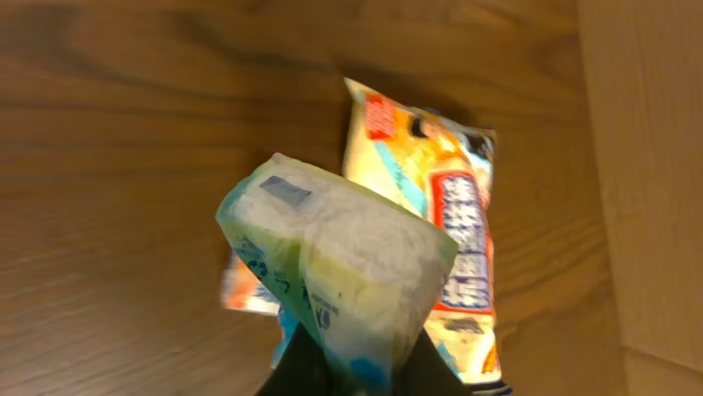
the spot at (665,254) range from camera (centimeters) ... 35.1
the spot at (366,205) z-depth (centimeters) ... 8.2
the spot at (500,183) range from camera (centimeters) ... 32.7
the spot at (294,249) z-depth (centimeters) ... 7.7
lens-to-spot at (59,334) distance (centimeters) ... 18.5
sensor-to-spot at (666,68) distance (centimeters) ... 31.9
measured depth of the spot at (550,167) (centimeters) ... 35.8
